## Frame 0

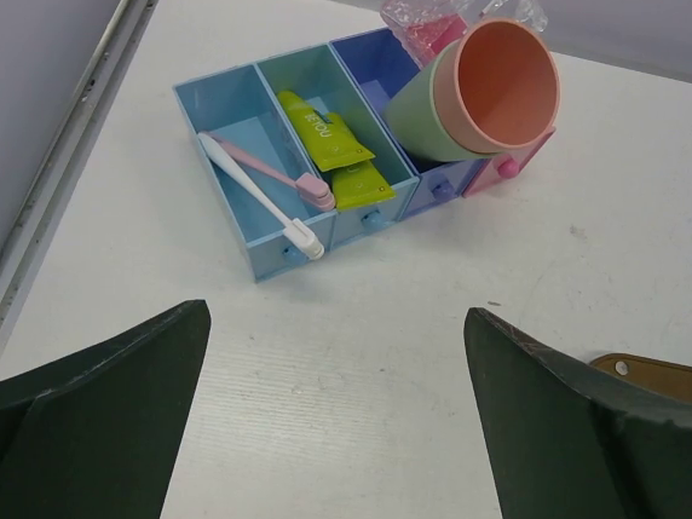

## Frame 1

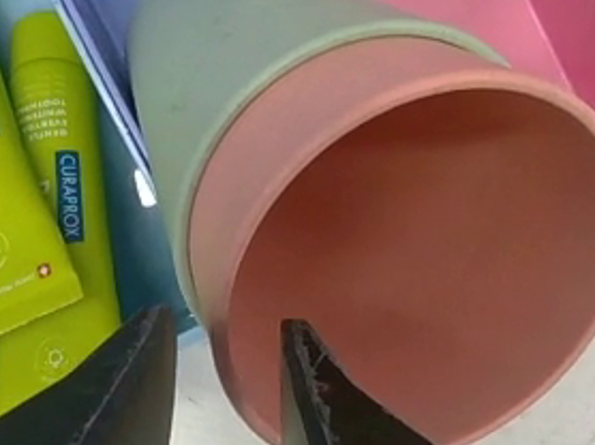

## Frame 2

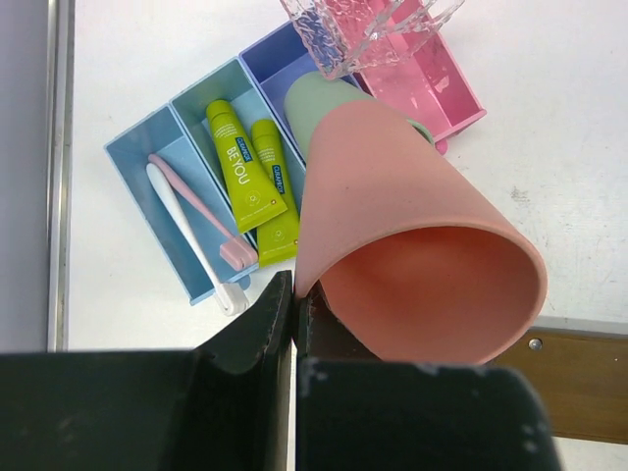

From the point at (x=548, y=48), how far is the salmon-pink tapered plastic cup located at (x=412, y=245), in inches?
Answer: approx. 12.9 in
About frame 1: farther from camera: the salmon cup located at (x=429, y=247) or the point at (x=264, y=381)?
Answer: the salmon cup located at (x=429, y=247)
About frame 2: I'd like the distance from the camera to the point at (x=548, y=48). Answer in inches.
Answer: approx. 15.1 in
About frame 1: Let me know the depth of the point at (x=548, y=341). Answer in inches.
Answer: approx. 6.8 in
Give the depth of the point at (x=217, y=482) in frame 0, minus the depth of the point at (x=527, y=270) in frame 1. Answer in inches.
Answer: 6.6 in
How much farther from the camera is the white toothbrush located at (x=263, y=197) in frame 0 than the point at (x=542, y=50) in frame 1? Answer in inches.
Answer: 2.0 in
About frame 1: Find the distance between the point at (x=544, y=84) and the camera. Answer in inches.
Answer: approx. 5.4 in
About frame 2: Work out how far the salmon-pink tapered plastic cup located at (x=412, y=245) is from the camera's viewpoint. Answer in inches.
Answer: approx. 7.7 in
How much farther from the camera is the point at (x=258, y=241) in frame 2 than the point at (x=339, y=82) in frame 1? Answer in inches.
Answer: 7.7 in
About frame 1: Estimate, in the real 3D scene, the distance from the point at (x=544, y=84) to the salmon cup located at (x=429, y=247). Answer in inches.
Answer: approx. 2.4 in
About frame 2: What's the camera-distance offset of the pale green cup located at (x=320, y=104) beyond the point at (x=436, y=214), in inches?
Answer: approx. 7.1 in
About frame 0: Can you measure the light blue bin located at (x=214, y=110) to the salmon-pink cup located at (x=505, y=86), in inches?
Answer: approx. 10.1 in
